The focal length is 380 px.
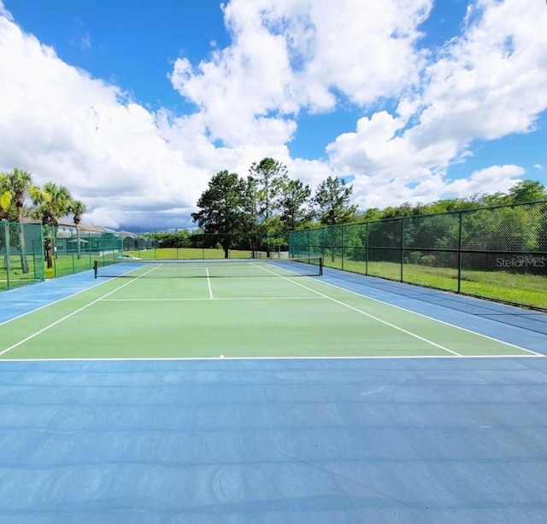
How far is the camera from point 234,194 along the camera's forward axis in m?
39.0

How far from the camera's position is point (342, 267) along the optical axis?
21328 mm

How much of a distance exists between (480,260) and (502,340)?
30.7 ft

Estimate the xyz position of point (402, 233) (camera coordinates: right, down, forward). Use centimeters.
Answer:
(498, -111, 1481)

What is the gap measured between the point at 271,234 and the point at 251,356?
31.7 m

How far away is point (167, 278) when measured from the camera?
55.0 feet

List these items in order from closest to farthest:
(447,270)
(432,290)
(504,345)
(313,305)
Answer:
(504,345)
(313,305)
(432,290)
(447,270)

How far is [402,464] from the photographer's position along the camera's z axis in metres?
2.76

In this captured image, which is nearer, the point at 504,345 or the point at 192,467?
the point at 192,467

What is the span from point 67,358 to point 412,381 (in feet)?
14.7

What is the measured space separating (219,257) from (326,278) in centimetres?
2133

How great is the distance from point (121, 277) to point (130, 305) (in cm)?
817

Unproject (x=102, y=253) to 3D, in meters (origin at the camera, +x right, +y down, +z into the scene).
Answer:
(-11.55, -0.61, 25.91)

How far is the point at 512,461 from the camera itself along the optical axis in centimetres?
280

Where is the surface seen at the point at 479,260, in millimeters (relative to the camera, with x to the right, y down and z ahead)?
(7810, -49, 14469)

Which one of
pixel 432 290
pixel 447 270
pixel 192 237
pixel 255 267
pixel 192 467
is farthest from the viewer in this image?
pixel 192 237

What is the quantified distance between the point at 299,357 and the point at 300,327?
1953 mm

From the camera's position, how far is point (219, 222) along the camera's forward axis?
133ft

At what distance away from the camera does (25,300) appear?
34.9 feet

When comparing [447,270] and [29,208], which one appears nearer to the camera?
[447,270]

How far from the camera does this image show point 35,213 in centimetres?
2712

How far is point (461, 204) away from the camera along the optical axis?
28.0m
